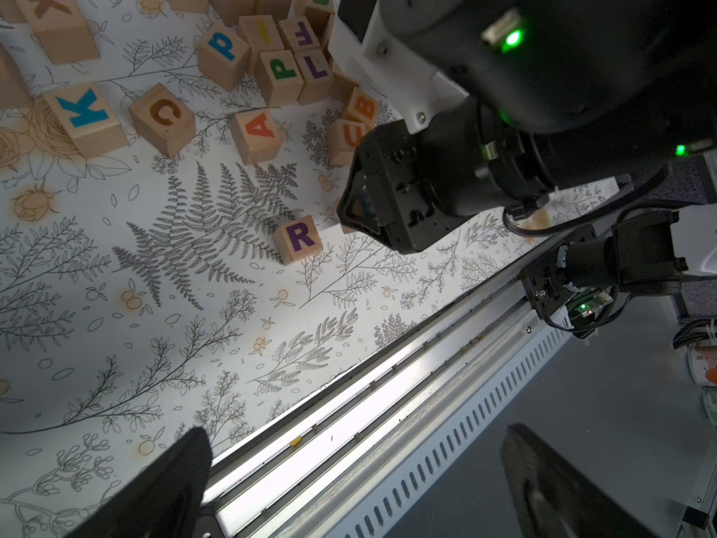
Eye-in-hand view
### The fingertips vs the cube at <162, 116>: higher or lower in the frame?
Lower.

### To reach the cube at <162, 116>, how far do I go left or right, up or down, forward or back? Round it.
13 cm to the left, 8 cm up, 17 cm forward.

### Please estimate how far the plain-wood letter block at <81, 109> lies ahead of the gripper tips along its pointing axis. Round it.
15 cm.

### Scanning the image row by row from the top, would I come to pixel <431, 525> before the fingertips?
No.

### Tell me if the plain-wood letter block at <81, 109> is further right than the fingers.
No.

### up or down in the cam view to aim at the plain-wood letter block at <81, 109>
Up.

